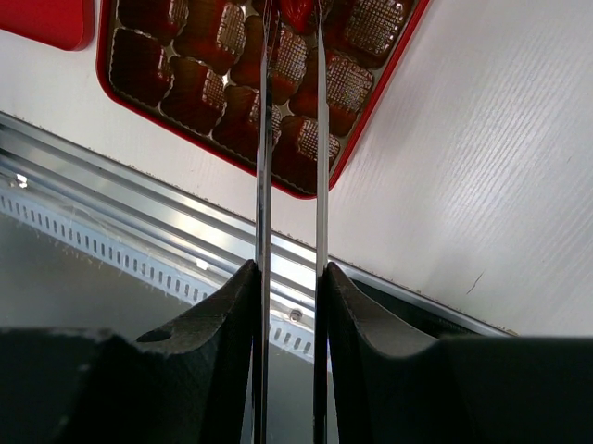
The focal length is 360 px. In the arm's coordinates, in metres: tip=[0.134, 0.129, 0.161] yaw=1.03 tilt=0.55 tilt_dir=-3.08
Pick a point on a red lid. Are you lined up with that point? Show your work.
Red lid: pixel (60, 23)
Going straight down, the gripper lands at: (358, 169)
Error right in the image ≈ -0.259 m
Error up in the image ≈ 0.105 m
Image right, in the arm's axes = (cos(yaw), sin(yaw)) = (cos(1.03), sin(1.03)) = (0.515, 0.857)
Image up, in the arm's axes = (-sin(yaw), cos(yaw)) = (-0.857, 0.515)
Move = error right · image right + error up · image up = -0.259 · (0.515, 0.857) + 0.105 · (-0.857, 0.515) = (-0.223, -0.168) m
New position = tip + move = (0.134, 0.129) + (-0.223, -0.168) = (-0.089, -0.039) m
Length of the move = √((-0.223)² + (-0.168)²) = 0.279 m
Lined up (within 0.02 m)? 0.279 ≥ 0.02, so no
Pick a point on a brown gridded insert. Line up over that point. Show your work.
Brown gridded insert: pixel (183, 55)
Going straight down, the gripper lands at: (358, 169)
Error right in the image ≈ -0.111 m
Error up in the image ≈ 0.079 m
Image right, in the arm's axes = (cos(yaw), sin(yaw)) = (cos(1.03), sin(1.03)) = (0.515, 0.857)
Image up, in the arm's axes = (-sin(yaw), cos(yaw)) = (-0.857, 0.515)
Move = error right · image right + error up · image up = -0.111 · (0.515, 0.857) + 0.079 · (-0.857, 0.515) = (-0.125, -0.054) m
New position = tip + move = (0.134, 0.129) + (-0.125, -0.054) = (0.009, 0.075) m
Length of the move = √((-0.125)² + (-0.054)²) = 0.136 m
Lined up before moving (within 0.02 m)? 0.136 ≥ 0.02, so no
